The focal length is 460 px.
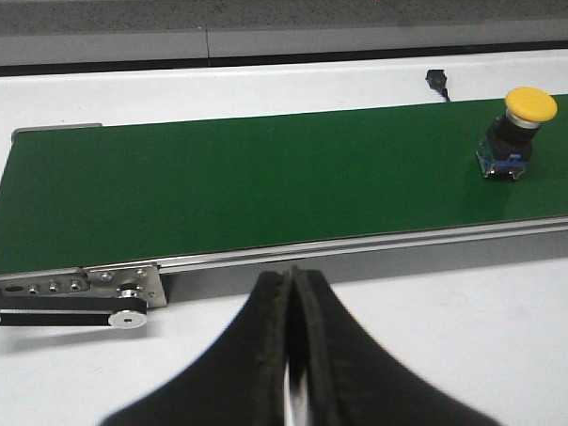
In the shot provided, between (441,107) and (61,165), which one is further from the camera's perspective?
(441,107)

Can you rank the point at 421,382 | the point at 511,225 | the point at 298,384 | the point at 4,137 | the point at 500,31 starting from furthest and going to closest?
the point at 500,31 > the point at 4,137 > the point at 511,225 > the point at 298,384 > the point at 421,382

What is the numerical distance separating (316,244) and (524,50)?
493mm

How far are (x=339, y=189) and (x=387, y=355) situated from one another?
0.31 m

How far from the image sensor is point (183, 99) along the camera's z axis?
55.6 cm

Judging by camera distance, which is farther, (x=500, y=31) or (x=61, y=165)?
(x=500, y=31)

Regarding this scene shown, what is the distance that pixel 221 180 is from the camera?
15.41 inches

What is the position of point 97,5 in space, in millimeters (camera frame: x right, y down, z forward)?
(-208, -232, 513)

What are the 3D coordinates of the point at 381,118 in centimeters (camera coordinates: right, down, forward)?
(9.4, -9.1, 44.2)

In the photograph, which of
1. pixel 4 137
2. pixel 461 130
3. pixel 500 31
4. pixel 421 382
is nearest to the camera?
pixel 421 382

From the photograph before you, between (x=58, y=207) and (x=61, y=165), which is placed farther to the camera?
(x=61, y=165)

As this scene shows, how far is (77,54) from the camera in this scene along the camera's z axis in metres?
0.57

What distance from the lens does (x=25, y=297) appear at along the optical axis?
32.9cm

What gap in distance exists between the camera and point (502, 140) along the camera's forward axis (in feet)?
1.23

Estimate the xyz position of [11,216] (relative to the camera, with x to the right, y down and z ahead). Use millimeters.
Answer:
(-210, 3, 363)

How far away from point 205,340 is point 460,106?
0.33 m

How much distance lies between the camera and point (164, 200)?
37.7 cm

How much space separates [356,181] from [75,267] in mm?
229

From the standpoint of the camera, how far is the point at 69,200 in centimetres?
37.4

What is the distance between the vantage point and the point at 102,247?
0.35m

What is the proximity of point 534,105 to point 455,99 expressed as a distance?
0.768 feet

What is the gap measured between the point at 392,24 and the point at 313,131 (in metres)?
0.24

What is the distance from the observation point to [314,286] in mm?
108
